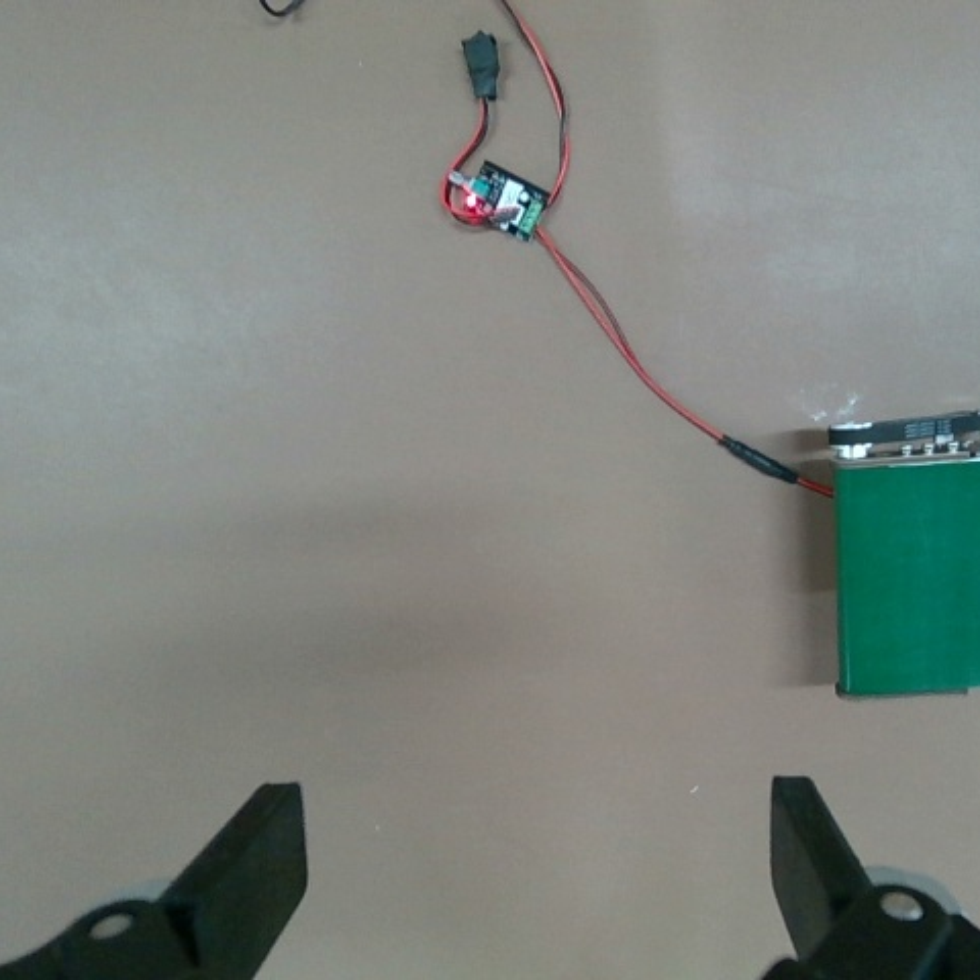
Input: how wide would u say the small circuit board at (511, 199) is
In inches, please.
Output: 1.3 inches.
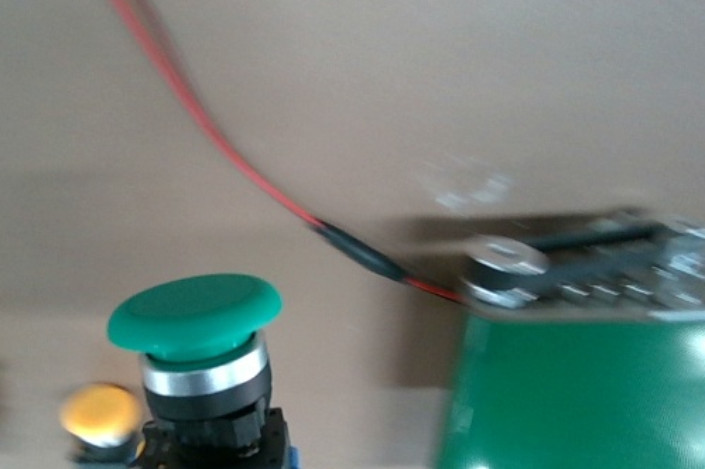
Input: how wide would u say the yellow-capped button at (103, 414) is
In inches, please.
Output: 1.7 inches.
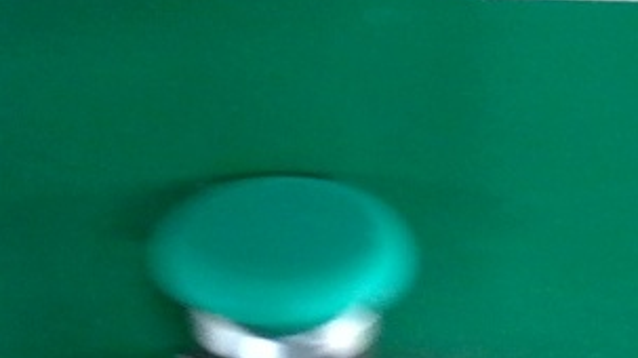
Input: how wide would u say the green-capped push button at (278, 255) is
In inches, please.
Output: 1.1 inches.
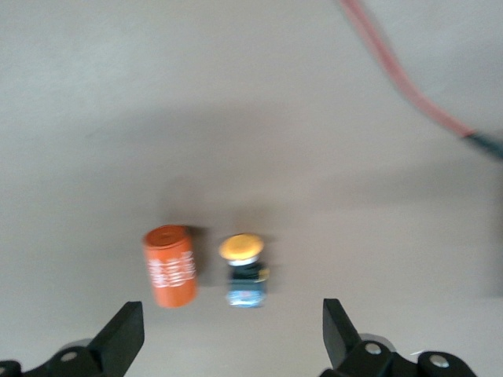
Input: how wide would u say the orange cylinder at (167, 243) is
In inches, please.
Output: 1.8 inches.
